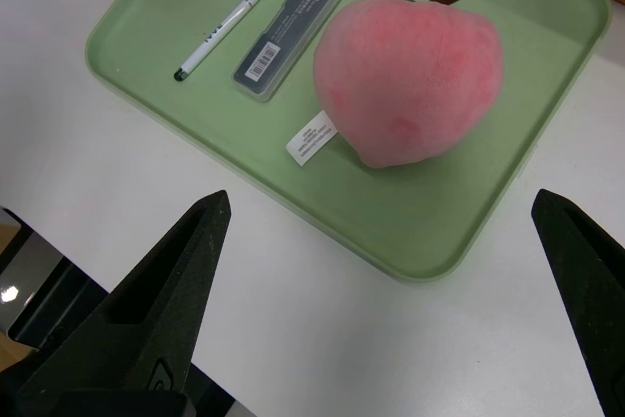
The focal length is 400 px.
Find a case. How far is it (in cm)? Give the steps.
Pixel: (284, 46)
Endpoints: (267, 26), (303, 52)
Apparent span = √((303 - 267)² + (52 - 26)²) = 44 px
Actual span ≈ 3.7 cm
Depth = focal length · actual span / apparent span = 400 · 3.7 / 44 = 33.6 cm
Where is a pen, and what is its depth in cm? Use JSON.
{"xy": [214, 37], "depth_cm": 34.3}
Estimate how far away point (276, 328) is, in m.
0.300
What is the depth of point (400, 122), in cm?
24.6
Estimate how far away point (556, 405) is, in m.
0.263
